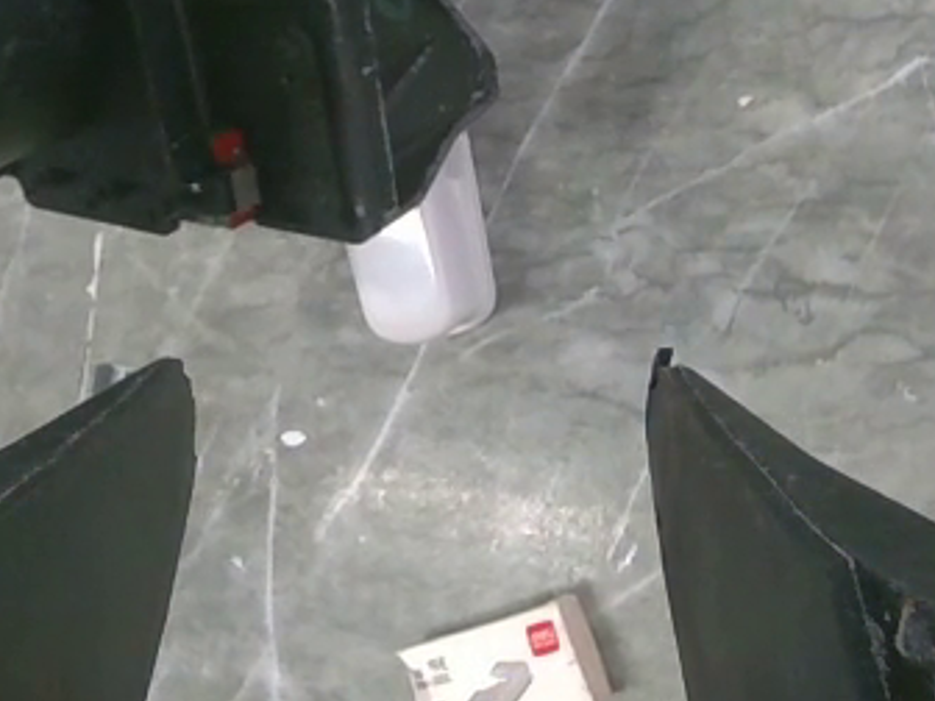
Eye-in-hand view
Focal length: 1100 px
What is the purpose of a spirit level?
A spirit level is used to check whether a surface is perfectly horizontal or vertical.

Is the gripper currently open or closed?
It is open.

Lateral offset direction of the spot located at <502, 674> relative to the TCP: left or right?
Right

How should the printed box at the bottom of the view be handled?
It should be gripped gently by its sides so that it is not crushed.

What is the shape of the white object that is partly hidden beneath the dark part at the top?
Its visible part is an elongated block with rounded corners.

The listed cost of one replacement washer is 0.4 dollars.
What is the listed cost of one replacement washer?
0.4 dollars

